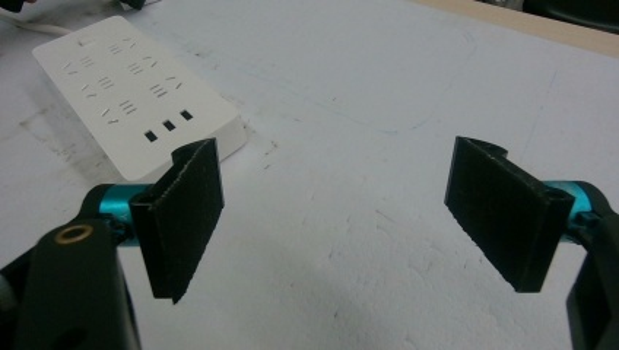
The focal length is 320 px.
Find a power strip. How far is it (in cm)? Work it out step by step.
Pixel: (132, 94)
Edges: (91, 132), (182, 65)
Size in the image = sqrt((182 - 91)^2 + (132 - 65)^2) = 113 px
True size ≈ 8.7 cm
Depth = focal length * true size / size in the image = 320 * 8.7 / 113 = 24.6 cm
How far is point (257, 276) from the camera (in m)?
0.182
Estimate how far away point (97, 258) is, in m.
0.061
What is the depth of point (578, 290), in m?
0.068
